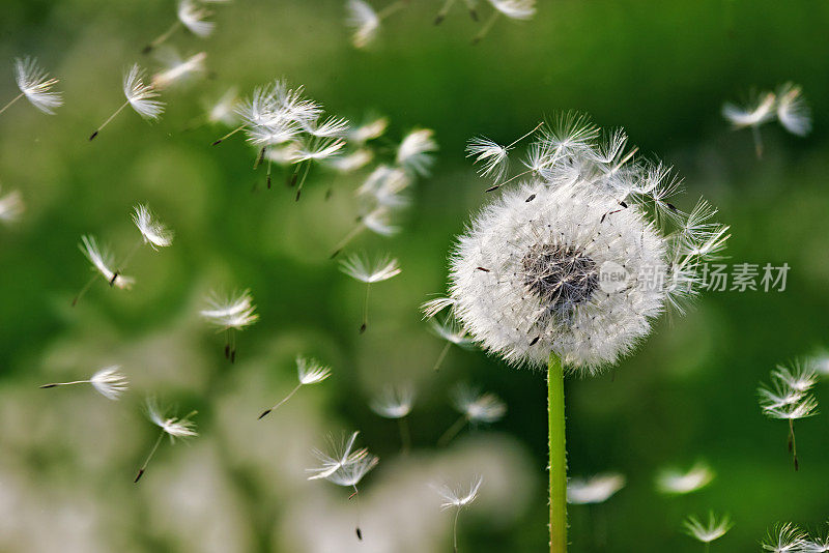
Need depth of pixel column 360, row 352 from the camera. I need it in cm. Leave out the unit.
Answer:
22
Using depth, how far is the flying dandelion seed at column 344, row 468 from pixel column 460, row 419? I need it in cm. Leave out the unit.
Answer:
3
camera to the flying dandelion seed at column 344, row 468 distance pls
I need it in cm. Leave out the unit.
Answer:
20
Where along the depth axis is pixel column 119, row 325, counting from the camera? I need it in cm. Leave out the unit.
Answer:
22
